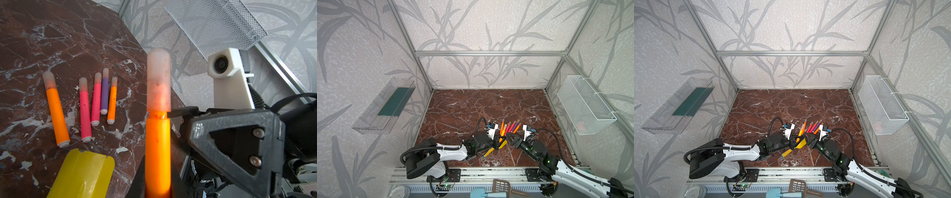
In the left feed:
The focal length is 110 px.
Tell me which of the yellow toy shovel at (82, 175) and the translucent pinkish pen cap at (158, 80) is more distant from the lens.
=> the yellow toy shovel
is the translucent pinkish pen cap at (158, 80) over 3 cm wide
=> no
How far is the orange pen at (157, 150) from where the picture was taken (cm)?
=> around 6.0 cm
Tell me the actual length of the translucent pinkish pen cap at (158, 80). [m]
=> around 0.036 m
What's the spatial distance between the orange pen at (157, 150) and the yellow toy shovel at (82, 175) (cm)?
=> around 17.3 cm
